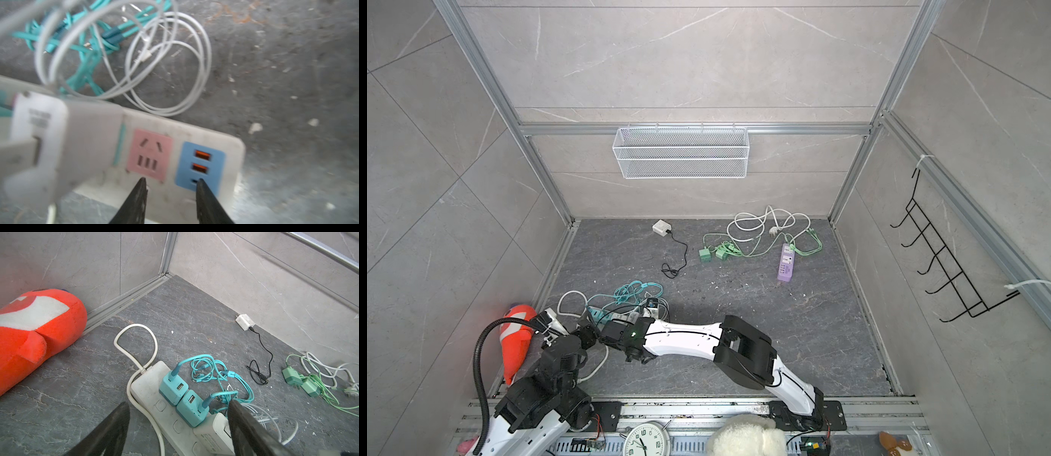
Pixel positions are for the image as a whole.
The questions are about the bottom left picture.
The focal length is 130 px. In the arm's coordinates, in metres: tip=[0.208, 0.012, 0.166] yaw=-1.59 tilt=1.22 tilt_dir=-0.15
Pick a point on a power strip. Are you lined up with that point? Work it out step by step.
Power strip: at (147, 385)
Going straight down, the gripper lands at: (145, 437)
Offset right in the picture ≈ -0.011 m
Offset up in the picture ≈ 0.068 m
Picture right, in the arm's axes = (cos(yaw), sin(yaw)) = (cos(-1.59), sin(-1.59)) = (-0.019, -1.000)
Picture up, in the arm's axes = (-sin(yaw), cos(yaw)) = (1.000, -0.019)
Move = offset right × picture right + offset up × picture up = -0.011 × (-0.019, -1.000) + 0.068 × (1.000, -0.019) = (0.068, 0.010) m
New position = tip + move = (0.208, 0.012) + (0.068, 0.010) = (0.276, 0.022) m
Distance to move = √(0.068² + 0.010²) = 0.069 m
Lined up (within 0.02 m)? 0.069 ≥ 0.02, so no
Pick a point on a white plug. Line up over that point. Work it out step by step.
White plug: at (213, 432)
Going straight down, the gripper lands at: (145, 437)
Offset right in the picture ≈ 0.077 m
Offset up in the picture ≈ -0.002 m
Picture right, in the arm's axes = (cos(yaw), sin(yaw)) = (cos(-1.59), sin(-1.59)) = (-0.019, -1.000)
Picture up, in the arm's axes = (-sin(yaw), cos(yaw)) = (1.000, -0.019)
Move = offset right × picture right + offset up × picture up = 0.077 × (-0.019, -1.000) + (-0.002) × (1.000, -0.019) = (-0.003, -0.077) m
New position = tip + move = (0.208, 0.012) + (-0.003, -0.077) = (0.205, -0.065) m
Distance to move = √((-0.003)² + (-0.077)²) = 0.077 m
Lined up before moving (within 0.02 m)? 0.077 ≥ 0.02, so no
